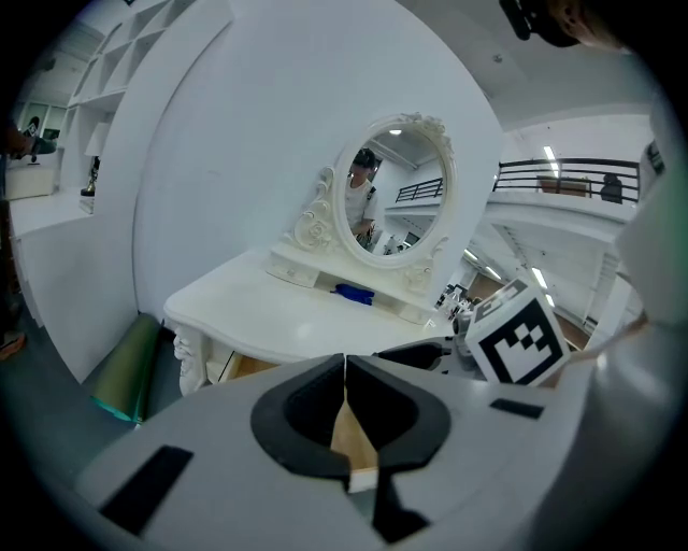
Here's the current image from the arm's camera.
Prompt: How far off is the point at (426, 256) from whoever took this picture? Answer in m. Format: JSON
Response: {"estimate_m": 0.713}

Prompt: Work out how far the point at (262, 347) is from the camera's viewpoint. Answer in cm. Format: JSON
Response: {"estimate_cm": 25.7}

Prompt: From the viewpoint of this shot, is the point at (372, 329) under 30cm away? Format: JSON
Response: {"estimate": false}

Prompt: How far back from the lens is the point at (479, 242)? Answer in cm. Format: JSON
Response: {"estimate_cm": 369.6}

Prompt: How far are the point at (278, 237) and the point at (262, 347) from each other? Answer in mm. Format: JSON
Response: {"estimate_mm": 477}

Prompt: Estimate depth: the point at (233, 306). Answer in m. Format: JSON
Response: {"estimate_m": 0.311}

